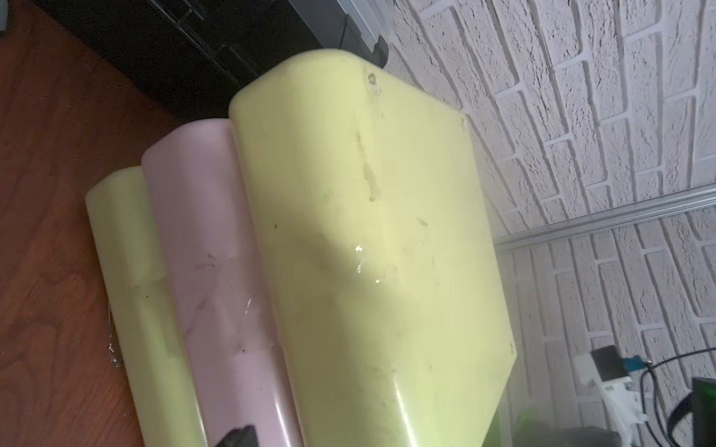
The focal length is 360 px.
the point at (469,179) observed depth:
26.5cm.
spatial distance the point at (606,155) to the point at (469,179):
54.8cm.
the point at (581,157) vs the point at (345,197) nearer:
The point at (345,197).
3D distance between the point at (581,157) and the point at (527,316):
35.2cm.
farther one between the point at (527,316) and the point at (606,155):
The point at (527,316).
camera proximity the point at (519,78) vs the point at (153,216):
The point at (153,216).
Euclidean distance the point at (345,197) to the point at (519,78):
51.9cm.
